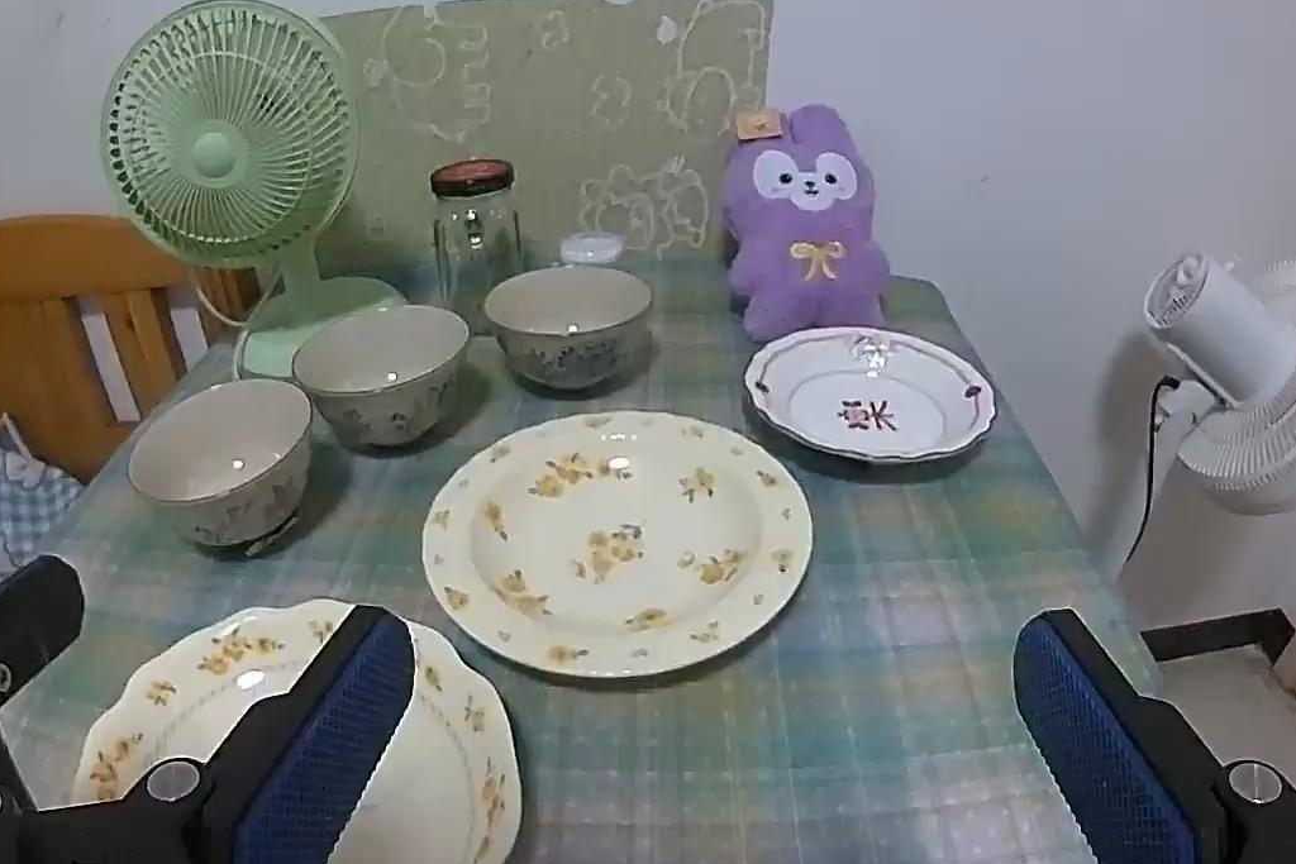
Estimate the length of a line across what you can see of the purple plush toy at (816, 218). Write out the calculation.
Actual span ≈ 12.2 cm
Edges: (732, 232), (872, 210)
Span in pixels = √((872 - 732)² + (232 - 210)²) = 142 px
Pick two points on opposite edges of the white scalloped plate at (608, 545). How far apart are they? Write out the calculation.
Actual span ≈ 20.1 cm
Edges: (424, 545), (811, 545)
Span in pixels = 811 - 424 = 387 px
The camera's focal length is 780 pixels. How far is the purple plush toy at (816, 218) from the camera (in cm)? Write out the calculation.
Depth = focal length × actual span / span in pixels = 780 × 12.2 / 142 = 67.0 cm
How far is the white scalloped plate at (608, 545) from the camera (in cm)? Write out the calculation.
Depth = focal length × actual span / span in pixels = 780 × 20.1 / 387 = 40.5 cm
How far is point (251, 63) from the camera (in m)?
0.434
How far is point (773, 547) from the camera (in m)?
0.390
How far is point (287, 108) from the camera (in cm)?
45.7
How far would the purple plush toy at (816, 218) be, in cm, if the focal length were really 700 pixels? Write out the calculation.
Depth = focal length × actual span / span in pixels = 700 × 12.2 / 142 = 60.1 cm
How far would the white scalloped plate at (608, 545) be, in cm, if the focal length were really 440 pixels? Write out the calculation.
Depth = focal length × actual span / span in pixels = 440 × 20.1 / 387 = 22.9 cm
